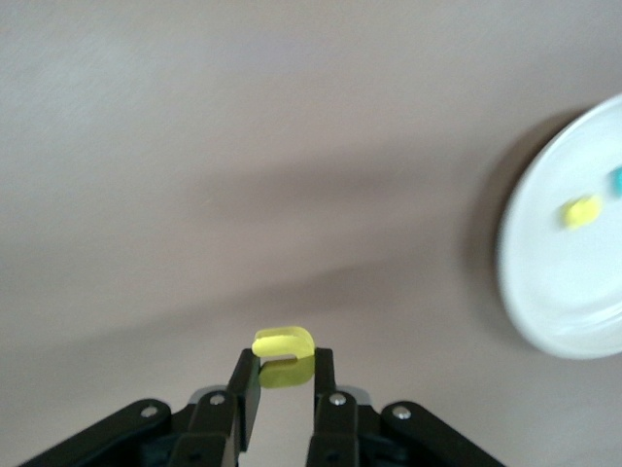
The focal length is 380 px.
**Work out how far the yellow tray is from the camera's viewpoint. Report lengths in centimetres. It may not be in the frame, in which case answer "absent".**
absent

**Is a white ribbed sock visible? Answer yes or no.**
no

